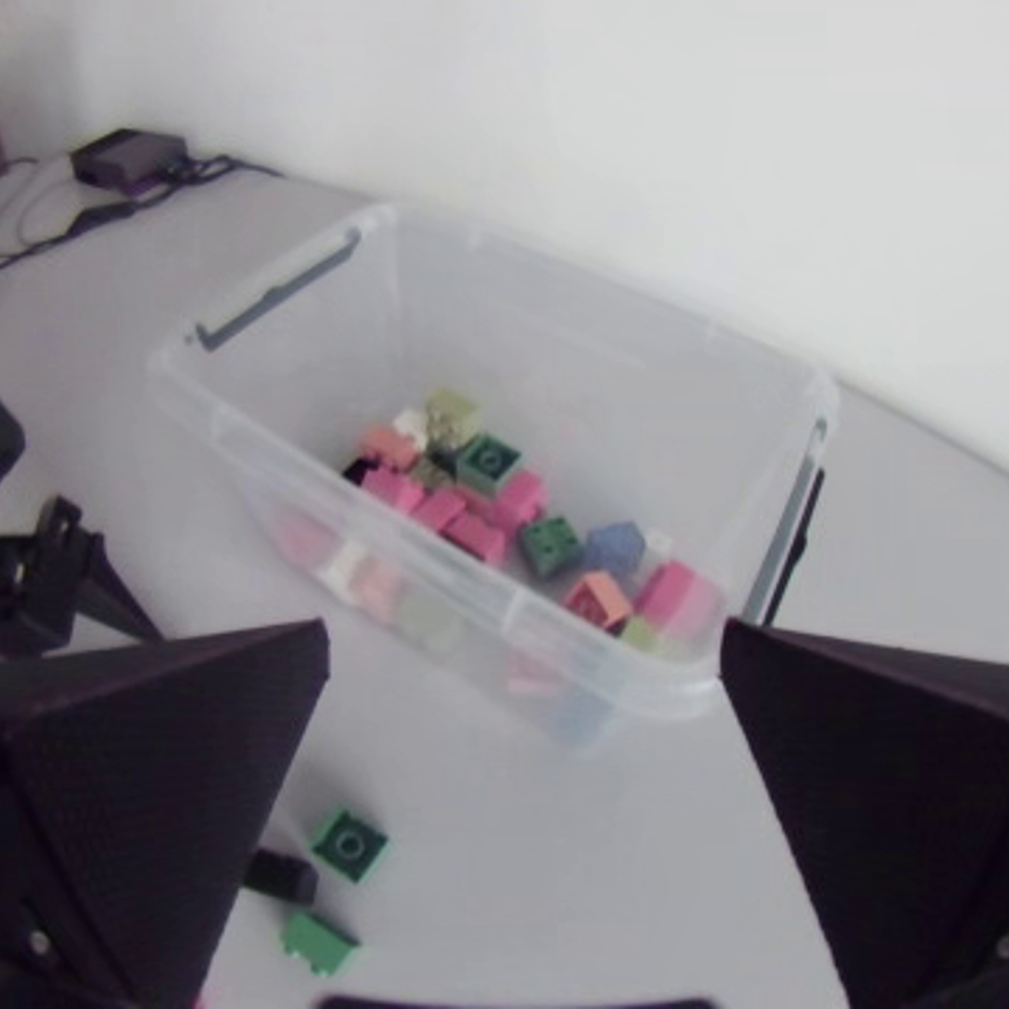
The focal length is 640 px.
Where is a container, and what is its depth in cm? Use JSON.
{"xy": [665, 419], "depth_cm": 34.2}
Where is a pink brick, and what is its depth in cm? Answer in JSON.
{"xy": [486, 533], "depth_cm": 38.0}
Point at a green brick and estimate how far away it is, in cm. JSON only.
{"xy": [547, 536], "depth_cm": 39.1}
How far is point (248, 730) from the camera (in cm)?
8.2
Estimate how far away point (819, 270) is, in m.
0.514
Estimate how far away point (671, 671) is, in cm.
18.0
